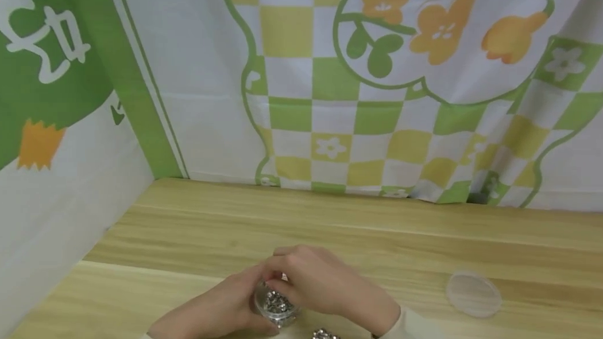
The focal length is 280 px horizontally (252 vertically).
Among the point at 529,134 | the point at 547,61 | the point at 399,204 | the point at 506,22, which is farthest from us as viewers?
the point at 399,204

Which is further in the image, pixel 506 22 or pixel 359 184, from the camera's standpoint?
pixel 359 184

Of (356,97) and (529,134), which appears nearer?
(356,97)

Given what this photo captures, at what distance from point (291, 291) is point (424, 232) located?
12.50 inches

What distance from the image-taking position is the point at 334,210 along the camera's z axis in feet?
1.926

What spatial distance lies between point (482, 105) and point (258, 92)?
13.95 inches

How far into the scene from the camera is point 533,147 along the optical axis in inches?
19.14

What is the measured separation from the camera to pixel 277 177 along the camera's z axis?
0.609 metres

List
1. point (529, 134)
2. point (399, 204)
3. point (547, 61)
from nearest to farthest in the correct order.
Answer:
point (547, 61), point (529, 134), point (399, 204)

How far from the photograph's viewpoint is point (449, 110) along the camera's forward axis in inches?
17.64

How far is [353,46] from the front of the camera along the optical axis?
0.393 meters

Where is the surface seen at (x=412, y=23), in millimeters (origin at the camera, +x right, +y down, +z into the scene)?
(146, -214, 363)

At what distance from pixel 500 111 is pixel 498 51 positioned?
0.349 feet

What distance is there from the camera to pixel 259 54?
1.339ft

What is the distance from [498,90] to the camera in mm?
406

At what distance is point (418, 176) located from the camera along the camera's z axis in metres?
0.553

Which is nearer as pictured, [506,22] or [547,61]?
[506,22]

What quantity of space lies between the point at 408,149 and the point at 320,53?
25.1 cm

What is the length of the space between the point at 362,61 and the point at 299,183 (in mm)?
309

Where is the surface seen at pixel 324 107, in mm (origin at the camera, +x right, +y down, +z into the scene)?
(38, -113, 455)

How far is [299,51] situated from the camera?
0.403 m

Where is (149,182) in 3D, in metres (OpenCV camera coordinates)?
(-0.349, 0.034, 0.654)

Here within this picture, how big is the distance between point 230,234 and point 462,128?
45.9 centimetres
